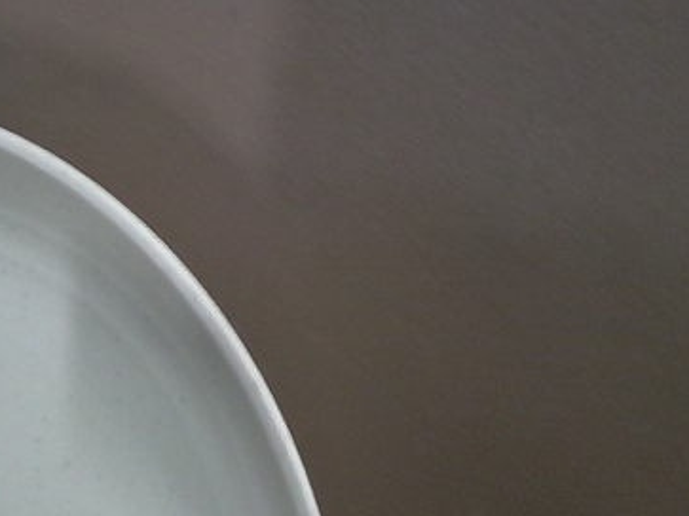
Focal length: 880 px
<question>What's the z-distance of the spot at pixel (38,181) from the camera?</question>
<answer>It's roughly 17.0 centimetres from the lens.</answer>
<question>Depth of the spot at pixel (148,25) from the viewer?</question>
<answer>It's 19.1 centimetres away.</answer>
<question>please estimate depth for the spot at pixel (164,10)</question>
<answer>That's 19.0 centimetres.</answer>
